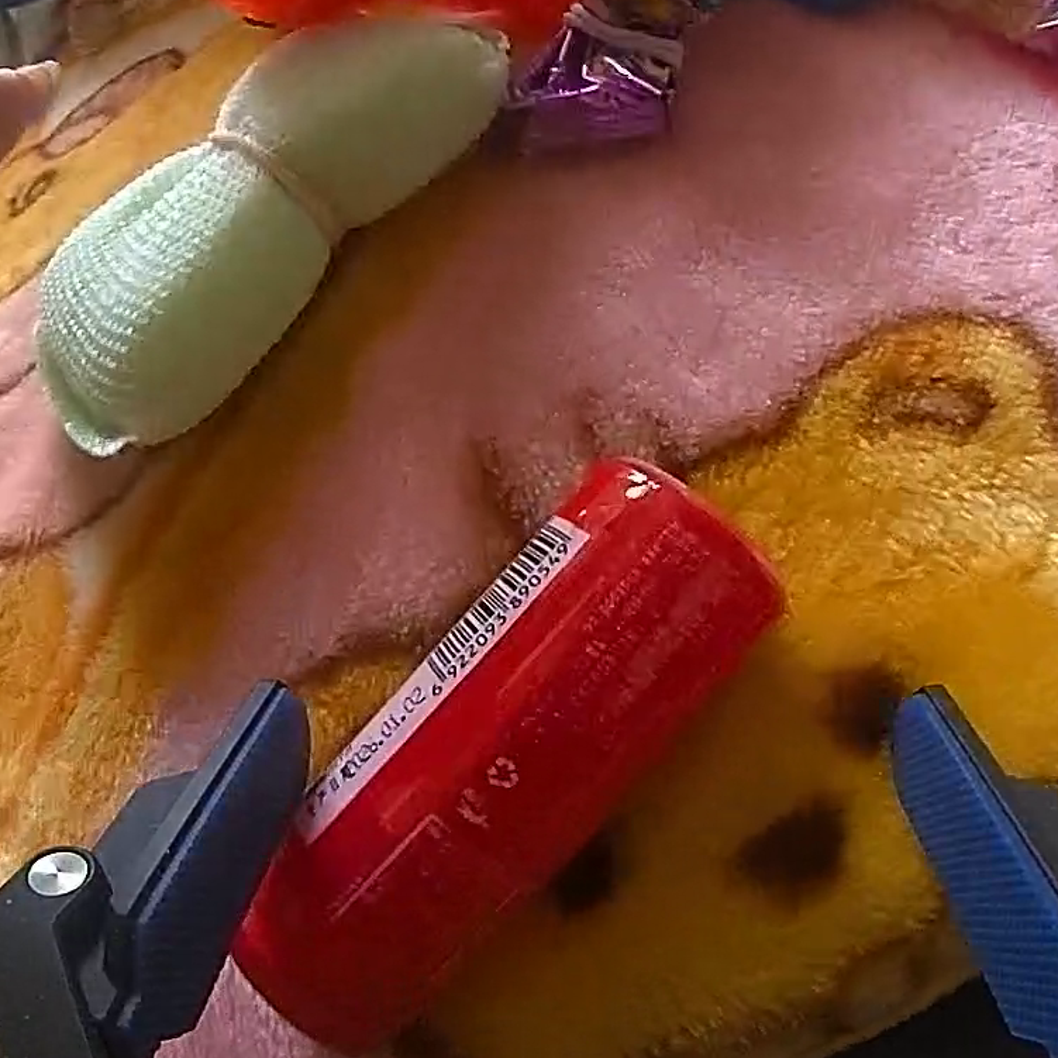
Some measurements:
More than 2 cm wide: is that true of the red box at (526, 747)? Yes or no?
yes

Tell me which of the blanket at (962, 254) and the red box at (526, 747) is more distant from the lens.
blanket

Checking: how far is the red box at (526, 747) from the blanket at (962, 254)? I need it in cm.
12.1

